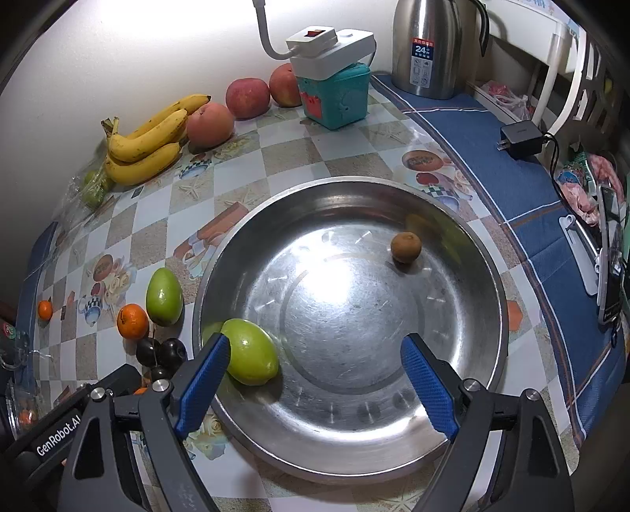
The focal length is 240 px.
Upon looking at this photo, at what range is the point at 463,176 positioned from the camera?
0.740 ft

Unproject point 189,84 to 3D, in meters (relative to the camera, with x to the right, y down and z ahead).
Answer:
(-0.227, -0.341, 0.300)

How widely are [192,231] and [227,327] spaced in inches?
5.36

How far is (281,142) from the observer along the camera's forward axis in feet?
0.924

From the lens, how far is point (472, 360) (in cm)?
14.2

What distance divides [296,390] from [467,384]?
131 mm

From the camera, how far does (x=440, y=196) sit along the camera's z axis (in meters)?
0.218

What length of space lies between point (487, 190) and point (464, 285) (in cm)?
14.0

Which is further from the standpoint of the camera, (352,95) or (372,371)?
(352,95)

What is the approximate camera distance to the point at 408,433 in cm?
13.3

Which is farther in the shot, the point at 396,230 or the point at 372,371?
the point at 396,230

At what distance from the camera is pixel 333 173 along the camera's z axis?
245 mm

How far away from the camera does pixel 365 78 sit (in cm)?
22.7

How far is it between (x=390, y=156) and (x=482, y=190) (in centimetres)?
11.7

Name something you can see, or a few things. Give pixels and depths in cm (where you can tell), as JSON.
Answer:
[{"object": "steel kettle", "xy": [430, 47]}, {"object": "charger", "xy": [520, 137]}, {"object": "teal box", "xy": [335, 94], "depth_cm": 23.2}, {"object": "steel basin", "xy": [393, 420], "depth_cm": 14.5}, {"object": "green fruit", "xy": [251, 351], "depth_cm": 14.9}, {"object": "brown fruit", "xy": [406, 247], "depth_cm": 18.1}]

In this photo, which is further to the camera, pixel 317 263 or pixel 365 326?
pixel 317 263

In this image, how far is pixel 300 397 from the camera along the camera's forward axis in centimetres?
16.3

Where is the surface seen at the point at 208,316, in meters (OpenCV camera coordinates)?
(-0.080, 0.035, 0.170)
